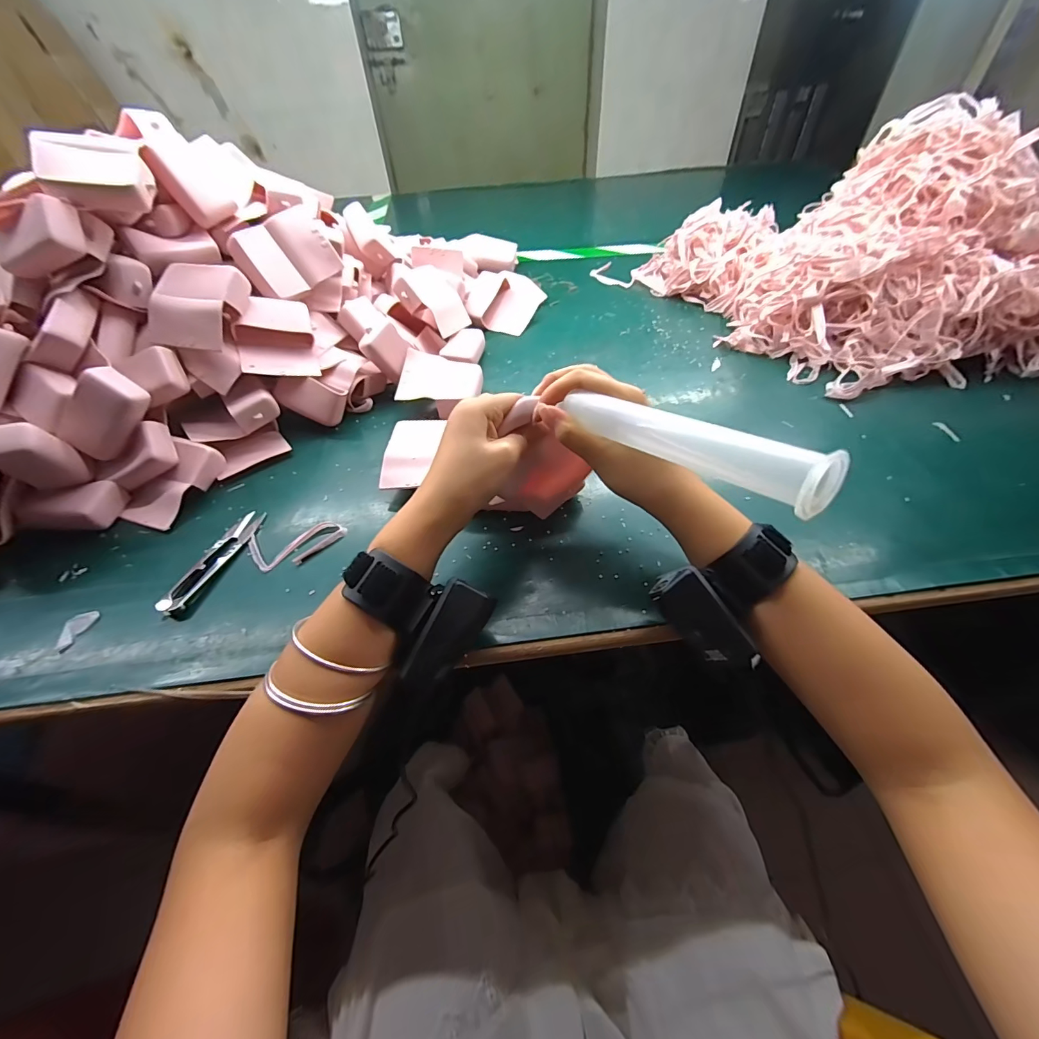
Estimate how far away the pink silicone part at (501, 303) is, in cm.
61.6
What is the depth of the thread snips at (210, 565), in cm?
36.0
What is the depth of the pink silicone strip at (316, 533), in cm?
36.8
